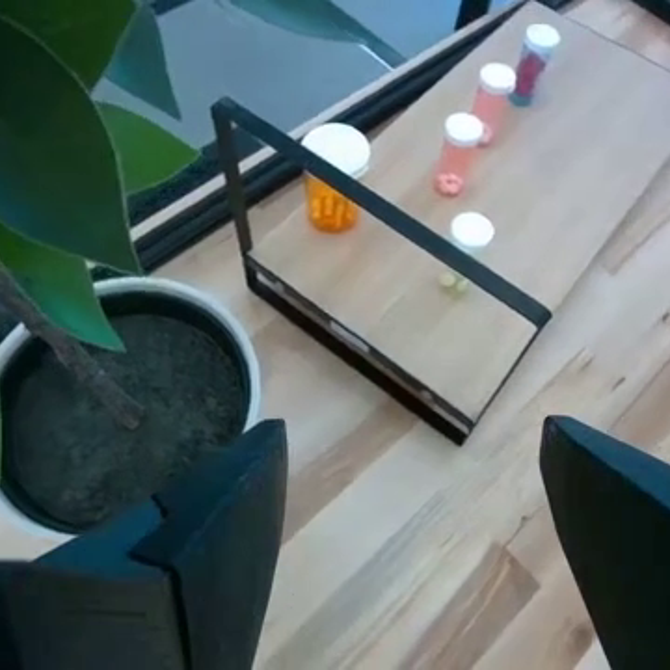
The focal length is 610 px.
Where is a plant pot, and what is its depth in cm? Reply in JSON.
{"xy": [86, 466], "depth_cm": 28.6}
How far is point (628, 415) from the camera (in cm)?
44.2
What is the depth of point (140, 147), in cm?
11.3
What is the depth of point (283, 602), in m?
0.37
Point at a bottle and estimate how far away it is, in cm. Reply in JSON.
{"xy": [462, 127], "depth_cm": 41.6}
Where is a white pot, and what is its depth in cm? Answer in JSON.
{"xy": [177, 289], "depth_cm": 31.0}
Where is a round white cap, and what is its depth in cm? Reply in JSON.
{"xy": [335, 140], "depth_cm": 39.9}
